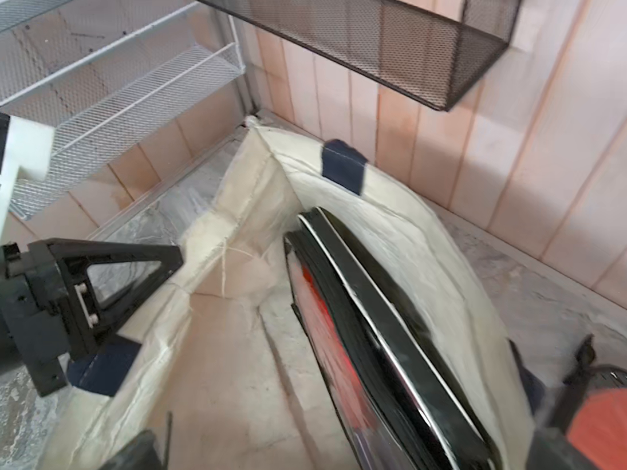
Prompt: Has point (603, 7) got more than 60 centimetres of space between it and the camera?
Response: no

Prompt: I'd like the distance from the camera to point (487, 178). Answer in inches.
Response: Depth: 19.4 inches.

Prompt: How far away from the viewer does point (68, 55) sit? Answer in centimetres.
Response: 50.2 centimetres or so.

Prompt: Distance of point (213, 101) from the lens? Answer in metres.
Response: Maybe 0.682 metres.

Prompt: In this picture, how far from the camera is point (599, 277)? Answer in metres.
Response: Estimated at 0.444 metres.

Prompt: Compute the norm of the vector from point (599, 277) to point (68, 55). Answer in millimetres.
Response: ~702 millimetres

